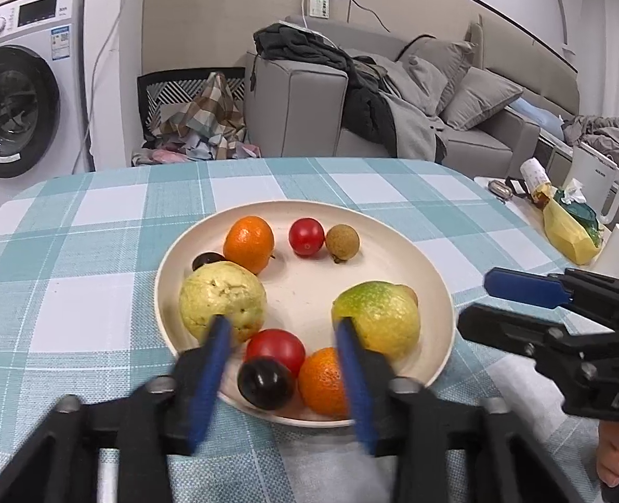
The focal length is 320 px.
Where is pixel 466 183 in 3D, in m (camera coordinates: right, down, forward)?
(0.261, -0.110, 0.475)

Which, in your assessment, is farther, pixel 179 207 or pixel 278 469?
pixel 179 207

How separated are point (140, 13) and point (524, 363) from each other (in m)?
1.630

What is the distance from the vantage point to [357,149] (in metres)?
1.013

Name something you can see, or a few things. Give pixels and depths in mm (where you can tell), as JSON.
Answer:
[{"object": "washing machine", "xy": [15, 97]}, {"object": "round table", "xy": [31, 279], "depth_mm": 186}, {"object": "yellow bag", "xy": [570, 232]}, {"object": "cream plate", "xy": [395, 238], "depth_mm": 262}, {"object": "grey sofa", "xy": [299, 107], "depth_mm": 860}]

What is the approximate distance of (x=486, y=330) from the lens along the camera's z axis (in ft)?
0.439

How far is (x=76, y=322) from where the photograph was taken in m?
0.170

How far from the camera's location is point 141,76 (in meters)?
1.152

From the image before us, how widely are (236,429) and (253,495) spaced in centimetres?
3.7

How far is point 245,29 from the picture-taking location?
1.244m

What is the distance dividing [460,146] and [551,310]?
107.6cm

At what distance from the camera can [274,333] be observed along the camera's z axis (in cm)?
16.1

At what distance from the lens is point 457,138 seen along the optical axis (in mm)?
1157

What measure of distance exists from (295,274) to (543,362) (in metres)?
0.179

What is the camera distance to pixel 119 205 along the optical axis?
285 millimetres

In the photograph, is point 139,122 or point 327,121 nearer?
point 327,121

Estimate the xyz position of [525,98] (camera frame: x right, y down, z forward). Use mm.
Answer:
(1686, -1133, 1821)

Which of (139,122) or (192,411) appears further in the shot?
(139,122)
